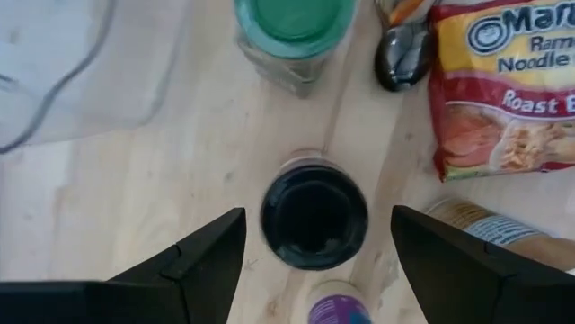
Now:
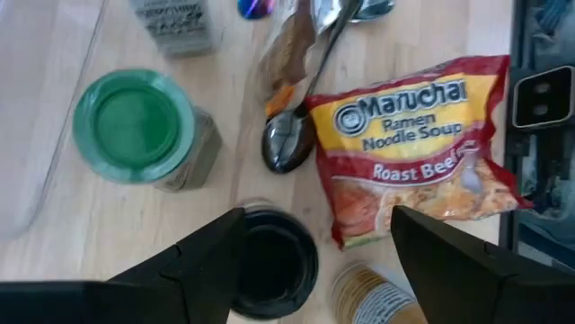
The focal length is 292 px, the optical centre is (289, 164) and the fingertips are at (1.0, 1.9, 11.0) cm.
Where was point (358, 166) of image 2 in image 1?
[485, 91]
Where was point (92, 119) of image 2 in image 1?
out of view
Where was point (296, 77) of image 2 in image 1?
out of view
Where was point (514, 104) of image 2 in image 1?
out of view
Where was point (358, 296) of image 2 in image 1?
[461, 224]
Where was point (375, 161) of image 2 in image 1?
[508, 86]
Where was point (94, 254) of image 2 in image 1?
[203, 152]
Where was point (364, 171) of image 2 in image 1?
[492, 96]
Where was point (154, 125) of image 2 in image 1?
out of view
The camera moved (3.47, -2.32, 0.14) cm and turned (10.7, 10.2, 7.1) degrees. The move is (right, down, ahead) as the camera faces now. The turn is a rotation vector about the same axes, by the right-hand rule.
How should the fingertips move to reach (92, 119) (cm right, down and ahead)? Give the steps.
Match in image 1: out of view, so can't triangulate
Depth by eye ≈ 10.5 cm
Right of the camera = (x − centre x) × depth ÷ focal length = (92 − 289) × 10.5 ÷ 292 = -7.1 cm
Down from the camera = (y − centre y) × depth ÷ focal length = (119 − 164) × 10.5 ÷ 292 = -1.6 cm
From the fingertips = (right, down, depth) − fingertips = (-7.1, -1.6, 10.5) − (1.0, 1.9, 11.0) = (-8.1, -3.5, -0.5) cm
Would the fingertips close on that exact spot? no
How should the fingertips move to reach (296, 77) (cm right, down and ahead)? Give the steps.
Match in image 1: out of view, so can't triangulate
Depth by eye ≈ 11.9 cm
Right of the camera = (x − centre x) × depth ÷ focal length = (296 − 289) × 11.9 ÷ 292 = 0.3 cm
Down from the camera = (y − centre y) × depth ÷ focal length = (77 − 164) × 11.9 ÷ 292 = -3.5 cm
From the fingertips = (right, down, depth) − fingertips = (0.3, -3.5, 11.9) − (1.0, 1.9, 11.0) = (-0.7, -5.4, 0.9) cm
Would the fingertips close on that exact spot? no
